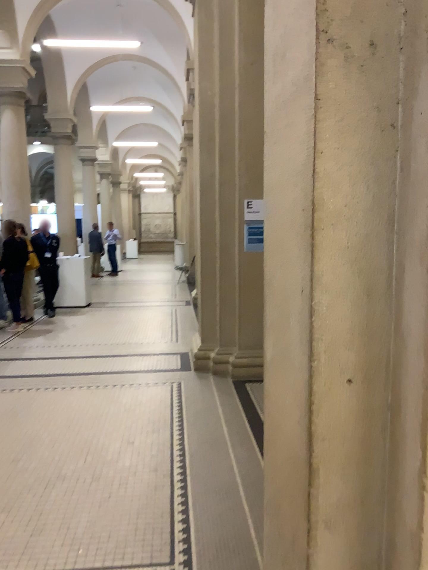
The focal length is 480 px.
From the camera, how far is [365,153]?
3.34ft

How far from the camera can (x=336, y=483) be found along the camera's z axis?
1.10 metres

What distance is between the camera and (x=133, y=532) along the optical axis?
7.86ft

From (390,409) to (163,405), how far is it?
128 inches

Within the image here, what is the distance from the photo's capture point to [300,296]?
3.56 ft

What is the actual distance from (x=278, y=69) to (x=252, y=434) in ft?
9.24

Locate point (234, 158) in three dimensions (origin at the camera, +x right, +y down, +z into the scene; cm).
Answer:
(19, -125, 474)

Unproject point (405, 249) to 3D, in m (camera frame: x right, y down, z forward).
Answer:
(0.40, -0.07, 0.99)

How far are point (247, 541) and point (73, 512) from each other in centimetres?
95

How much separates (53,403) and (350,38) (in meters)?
4.04

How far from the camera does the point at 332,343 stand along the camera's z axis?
1.06 m

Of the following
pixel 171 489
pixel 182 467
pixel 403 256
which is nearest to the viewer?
pixel 403 256

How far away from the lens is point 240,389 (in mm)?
4508

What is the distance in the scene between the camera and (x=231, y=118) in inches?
190

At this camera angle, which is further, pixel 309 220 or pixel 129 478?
pixel 129 478

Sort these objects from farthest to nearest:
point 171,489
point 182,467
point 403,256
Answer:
point 182,467
point 171,489
point 403,256

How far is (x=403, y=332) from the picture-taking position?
100cm

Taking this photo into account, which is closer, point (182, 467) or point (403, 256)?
point (403, 256)

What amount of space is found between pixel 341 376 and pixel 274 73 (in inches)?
34.0

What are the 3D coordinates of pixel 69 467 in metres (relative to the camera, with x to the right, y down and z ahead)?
(-0.94, 1.19, 3.06)

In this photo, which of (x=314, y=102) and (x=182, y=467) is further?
(x=182, y=467)

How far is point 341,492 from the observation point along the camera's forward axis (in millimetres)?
1099

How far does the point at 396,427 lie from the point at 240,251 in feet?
12.6
